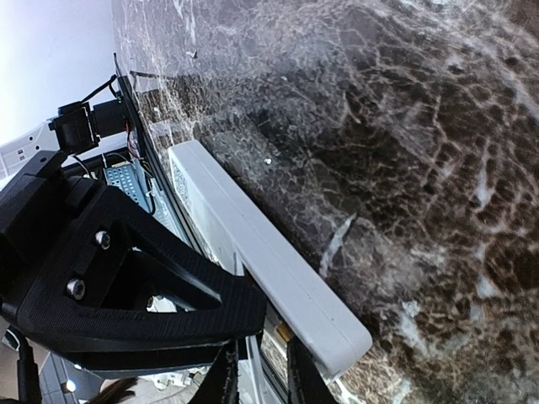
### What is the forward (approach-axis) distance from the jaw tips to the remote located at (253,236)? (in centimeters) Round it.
3

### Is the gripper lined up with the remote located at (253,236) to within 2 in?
Yep.

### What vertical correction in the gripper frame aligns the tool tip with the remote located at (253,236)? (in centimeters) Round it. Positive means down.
-3

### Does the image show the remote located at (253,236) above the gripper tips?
Yep.

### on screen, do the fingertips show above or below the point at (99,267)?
Below.

